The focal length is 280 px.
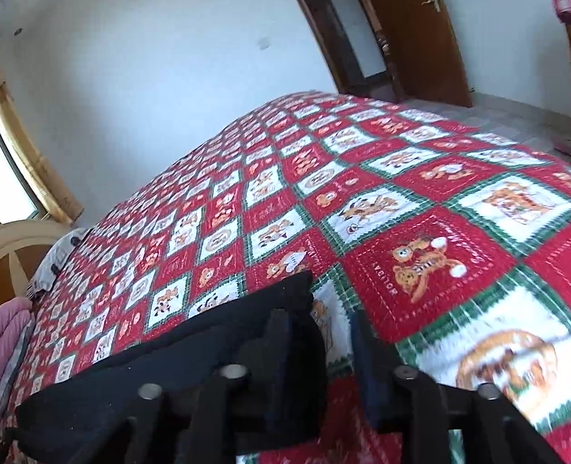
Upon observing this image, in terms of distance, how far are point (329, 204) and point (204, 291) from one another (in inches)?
7.33

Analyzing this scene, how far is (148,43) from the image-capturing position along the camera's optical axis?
175.9 centimetres

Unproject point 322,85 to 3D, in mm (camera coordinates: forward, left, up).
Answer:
(2271, -300, 1322)

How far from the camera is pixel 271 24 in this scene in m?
1.917

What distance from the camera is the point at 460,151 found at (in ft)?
0.981

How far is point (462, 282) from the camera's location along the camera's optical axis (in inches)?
5.42

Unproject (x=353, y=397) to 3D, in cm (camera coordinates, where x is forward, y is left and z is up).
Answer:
(12.5, -3.3, -8.6)

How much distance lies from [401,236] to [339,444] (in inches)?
5.93

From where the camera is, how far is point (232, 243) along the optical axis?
16.23 inches

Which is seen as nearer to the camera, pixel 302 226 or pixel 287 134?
pixel 302 226

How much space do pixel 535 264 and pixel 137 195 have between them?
1589 mm

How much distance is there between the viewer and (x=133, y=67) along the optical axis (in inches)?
71.97

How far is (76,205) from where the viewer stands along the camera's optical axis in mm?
1717

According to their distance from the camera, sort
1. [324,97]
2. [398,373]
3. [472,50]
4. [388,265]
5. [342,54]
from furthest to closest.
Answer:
[342,54] → [472,50] → [324,97] → [388,265] → [398,373]

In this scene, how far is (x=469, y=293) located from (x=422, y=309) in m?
0.029

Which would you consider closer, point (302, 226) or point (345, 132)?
point (302, 226)

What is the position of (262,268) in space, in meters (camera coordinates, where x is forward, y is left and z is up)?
(0.303, 0.025, -0.040)

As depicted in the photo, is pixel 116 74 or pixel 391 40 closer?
pixel 116 74

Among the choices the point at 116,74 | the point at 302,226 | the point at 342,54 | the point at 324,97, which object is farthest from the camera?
the point at 342,54

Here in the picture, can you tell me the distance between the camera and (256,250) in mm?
347

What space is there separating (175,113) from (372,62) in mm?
3012

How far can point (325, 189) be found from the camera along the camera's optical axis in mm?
381

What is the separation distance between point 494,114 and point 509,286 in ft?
7.123
